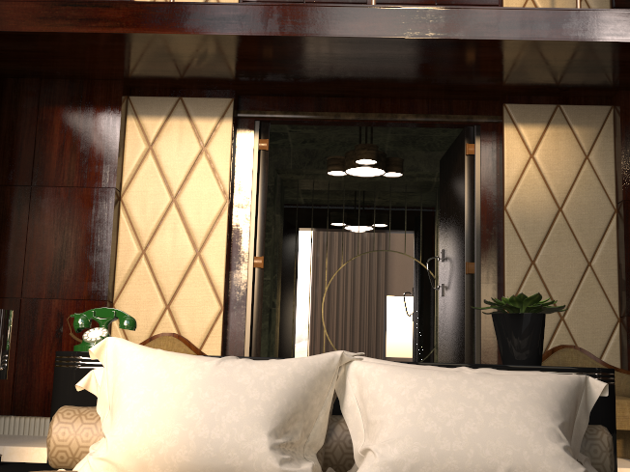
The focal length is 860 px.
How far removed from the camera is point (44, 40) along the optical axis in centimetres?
418

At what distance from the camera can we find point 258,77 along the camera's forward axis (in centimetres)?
461

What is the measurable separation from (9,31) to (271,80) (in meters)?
1.35

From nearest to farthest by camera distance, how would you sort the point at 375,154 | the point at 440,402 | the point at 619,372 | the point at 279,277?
the point at 440,402 → the point at 619,372 → the point at 375,154 → the point at 279,277

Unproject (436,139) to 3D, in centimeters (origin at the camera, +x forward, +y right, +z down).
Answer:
(601, 85, -68)

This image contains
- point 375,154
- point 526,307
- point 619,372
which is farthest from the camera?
point 375,154

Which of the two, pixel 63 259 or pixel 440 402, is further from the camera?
pixel 63 259

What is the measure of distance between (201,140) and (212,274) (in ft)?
2.47

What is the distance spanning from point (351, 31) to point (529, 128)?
1.26 m

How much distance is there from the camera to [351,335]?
6443 mm

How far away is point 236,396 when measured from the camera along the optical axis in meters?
1.61

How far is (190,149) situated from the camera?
4.73 meters

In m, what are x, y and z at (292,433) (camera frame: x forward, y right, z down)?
(1.62, -0.04, 0.37)

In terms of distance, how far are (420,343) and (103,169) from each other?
2.88 meters

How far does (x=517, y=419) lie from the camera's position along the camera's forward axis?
1.56 meters

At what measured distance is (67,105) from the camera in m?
4.70

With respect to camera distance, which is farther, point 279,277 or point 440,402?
point 279,277

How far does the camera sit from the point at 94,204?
181 inches

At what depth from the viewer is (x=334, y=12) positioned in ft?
13.3

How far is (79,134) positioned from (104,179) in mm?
290

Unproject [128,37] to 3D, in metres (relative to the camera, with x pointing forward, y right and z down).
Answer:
(4.11, -0.89, -0.96)

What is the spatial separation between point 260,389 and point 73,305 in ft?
10.2

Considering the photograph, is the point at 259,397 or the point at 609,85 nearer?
the point at 259,397
